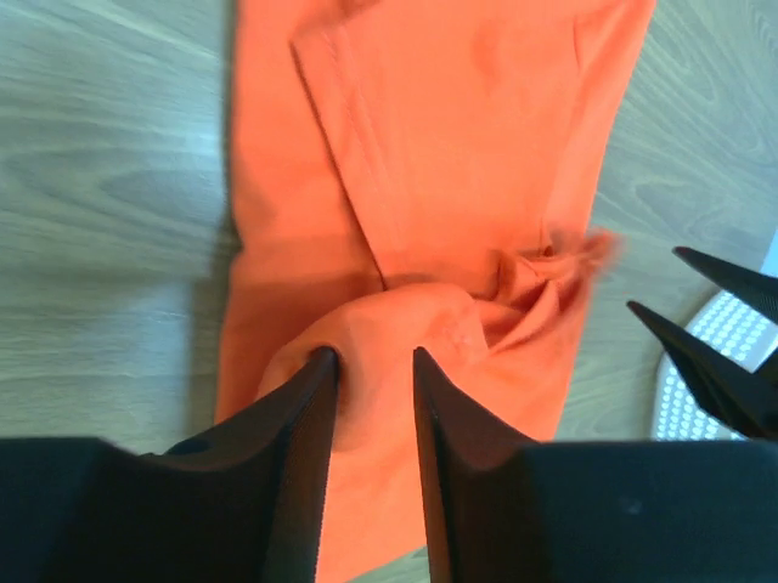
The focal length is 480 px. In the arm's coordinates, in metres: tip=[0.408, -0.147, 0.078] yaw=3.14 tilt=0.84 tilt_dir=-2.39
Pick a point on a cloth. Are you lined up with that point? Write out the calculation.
Cloth: at (419, 140)
Where the gripper would land, going straight down: (334, 327)
Error right in the image ≈ 0.068 m
Error up in the image ≈ 0.059 m
Image right, in the arm's axes = (cos(yaw), sin(yaw)) = (cos(3.14), sin(3.14)) = (-1.000, 0.002)
Image up, in the arm's axes = (-sin(yaw), cos(yaw)) = (-0.002, -1.000)
Move = error right · image right + error up · image up = 0.068 · (-1.000, 0.002) + 0.059 · (-0.002, -1.000) = (-0.068, -0.059) m
Target = tip + move = (0.408, -0.147) + (-0.068, -0.059) = (0.340, -0.206) m
Length of the move = √((-0.068)² + (-0.059)²) = 0.090 m
Lined up (within 0.02 m)? 0.090 ≥ 0.02, so no
